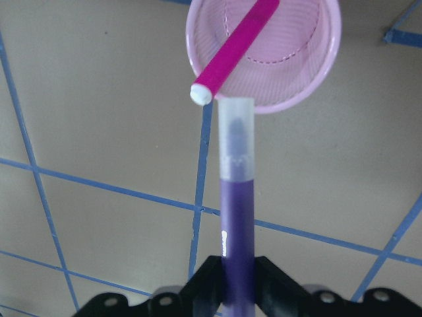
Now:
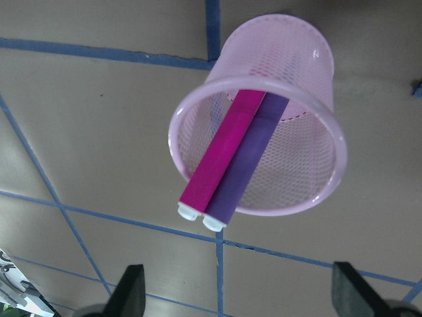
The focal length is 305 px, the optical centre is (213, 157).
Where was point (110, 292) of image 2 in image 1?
[71, 284]
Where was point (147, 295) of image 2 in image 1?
[113, 286]
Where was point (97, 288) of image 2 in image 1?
[57, 281]
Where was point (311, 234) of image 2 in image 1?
[288, 195]
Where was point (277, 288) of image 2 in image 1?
hidden
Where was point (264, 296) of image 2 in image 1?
hidden
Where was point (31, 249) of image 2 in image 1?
out of view
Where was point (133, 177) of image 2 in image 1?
[119, 131]
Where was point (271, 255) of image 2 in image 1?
hidden
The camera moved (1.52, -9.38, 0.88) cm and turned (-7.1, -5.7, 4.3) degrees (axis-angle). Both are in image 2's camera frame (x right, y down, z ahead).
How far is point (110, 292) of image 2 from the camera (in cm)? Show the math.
In image 1: (71, 284)
Lens distortion: small
With the camera's turn undone = (71, 284) rotated by (7.1, 5.7, -4.3) degrees = (119, 246)
Parallax in y = 246 − 292 = -46 px
Pixels from centre = 246 − 157 = 89 px
Depth = (focal length × move down − pixels from centre × move ahead) / parallax = (305 × (-9.38) − 89 × 0.88) / (-46) = (-2860.9 − 78.32) / (-46) = -2939.22 / (-46) = 63.9 cm
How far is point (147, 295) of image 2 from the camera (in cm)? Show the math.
In image 1: (113, 286)
Lens distortion: small
With the camera's turn undone = (113, 286) rotated by (7.1, 5.7, -4.3) degrees = (157, 246)
Parallax in y = 246 − 295 = -49 px
Pixels from centre = 246 − 157 = 89 px
Depth = (focal length × move down − pixels from centre × move ahead) / parallax = (305 × (-9.38) − 89 × 0.88) / (-49) = (-2860.9 − 78.32) / (-49) = -2939.22 / (-49) = 60.0 cm
